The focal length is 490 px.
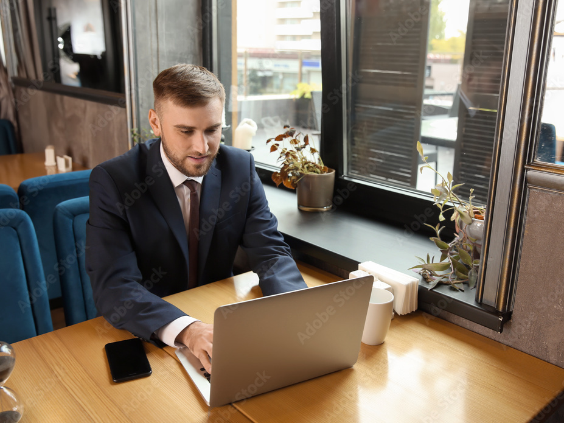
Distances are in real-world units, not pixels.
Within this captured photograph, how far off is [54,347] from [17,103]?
3634mm

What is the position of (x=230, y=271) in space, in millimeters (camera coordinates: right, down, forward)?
(-184, 214, 1742)

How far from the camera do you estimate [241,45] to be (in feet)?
8.05

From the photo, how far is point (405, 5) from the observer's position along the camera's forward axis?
1.68 m

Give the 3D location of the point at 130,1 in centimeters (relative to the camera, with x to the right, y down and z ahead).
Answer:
(-73, -101, 237)

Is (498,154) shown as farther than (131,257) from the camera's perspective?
No

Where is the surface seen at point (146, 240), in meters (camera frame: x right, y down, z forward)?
(-0.41, 0.09, 1.51)

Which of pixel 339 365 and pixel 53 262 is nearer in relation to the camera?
pixel 339 365

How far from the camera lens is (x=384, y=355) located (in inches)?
45.5

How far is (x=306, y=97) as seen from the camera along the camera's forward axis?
2.18m

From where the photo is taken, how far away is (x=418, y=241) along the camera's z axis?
1720 mm

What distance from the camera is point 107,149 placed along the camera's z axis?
287cm

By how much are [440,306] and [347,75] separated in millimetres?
1040

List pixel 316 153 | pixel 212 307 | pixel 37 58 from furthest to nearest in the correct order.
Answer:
pixel 37 58 → pixel 316 153 → pixel 212 307

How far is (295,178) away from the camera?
1.98 metres

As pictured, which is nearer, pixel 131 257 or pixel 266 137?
pixel 131 257

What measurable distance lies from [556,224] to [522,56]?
37 cm

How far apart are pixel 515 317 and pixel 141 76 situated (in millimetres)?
2077

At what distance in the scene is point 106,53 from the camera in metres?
2.71

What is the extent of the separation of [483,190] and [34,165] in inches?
113

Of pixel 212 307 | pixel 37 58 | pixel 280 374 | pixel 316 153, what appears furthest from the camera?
pixel 37 58

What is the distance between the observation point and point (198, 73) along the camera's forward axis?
1.48 m

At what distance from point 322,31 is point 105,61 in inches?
54.9
